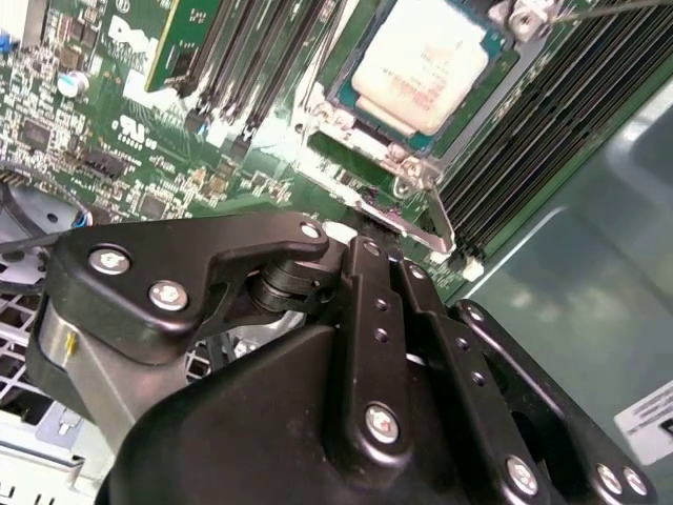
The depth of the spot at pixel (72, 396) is 78 millimetres.
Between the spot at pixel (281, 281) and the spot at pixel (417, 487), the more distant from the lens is the spot at pixel (281, 281).
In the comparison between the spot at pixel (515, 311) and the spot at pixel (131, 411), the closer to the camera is the spot at pixel (131, 411).
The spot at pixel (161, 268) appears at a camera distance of 75 millimetres.
